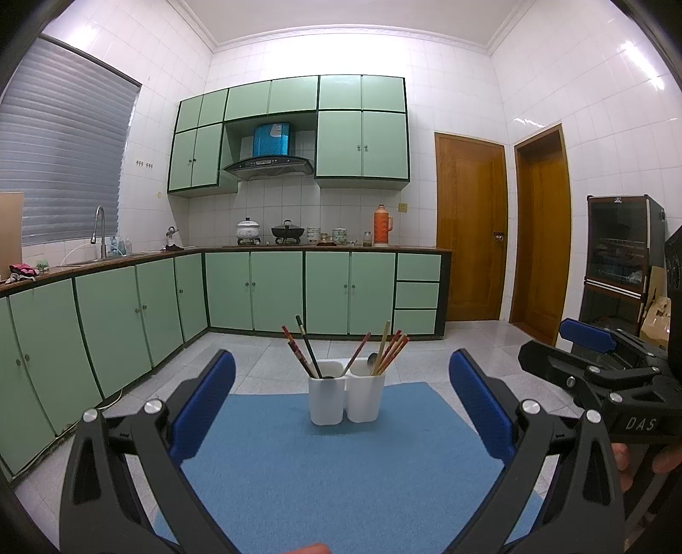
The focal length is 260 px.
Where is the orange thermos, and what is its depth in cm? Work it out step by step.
Position in the image: (382, 226)
Edges: (382, 204), (382, 244)
Span in the image = 244 - 204 = 40 px
True span: about 33.4 cm
Depth = focal length * true span / span in the image = 260 * 33.4 / 40 = 217.1 cm
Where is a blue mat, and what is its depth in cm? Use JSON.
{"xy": [341, 469], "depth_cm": 35.4}
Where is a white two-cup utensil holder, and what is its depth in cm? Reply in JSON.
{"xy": [346, 399], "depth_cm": 47.8}
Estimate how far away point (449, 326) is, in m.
2.477
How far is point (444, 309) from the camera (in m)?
2.077
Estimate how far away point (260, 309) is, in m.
2.152
